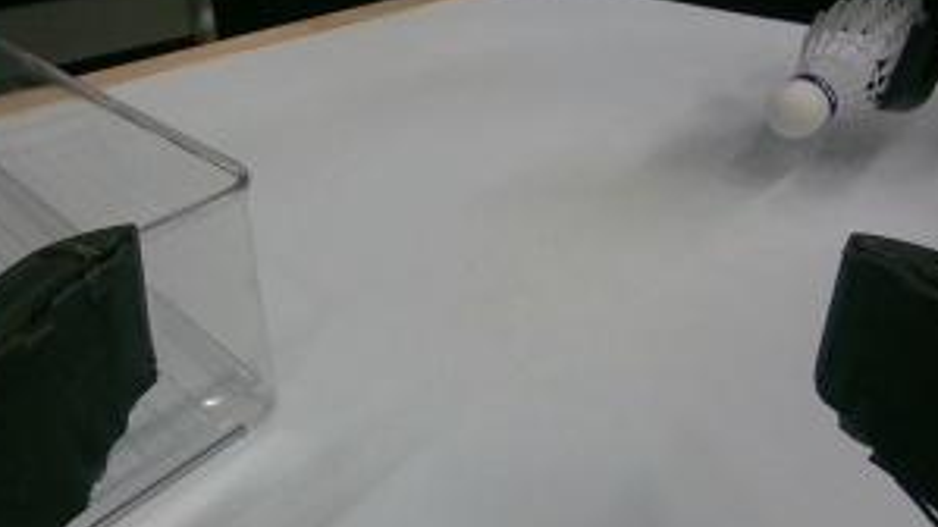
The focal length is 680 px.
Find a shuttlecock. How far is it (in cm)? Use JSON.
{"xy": [854, 54], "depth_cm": 30.9}
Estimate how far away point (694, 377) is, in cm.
22.3
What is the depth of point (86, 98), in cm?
22.6
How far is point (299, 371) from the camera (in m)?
0.22
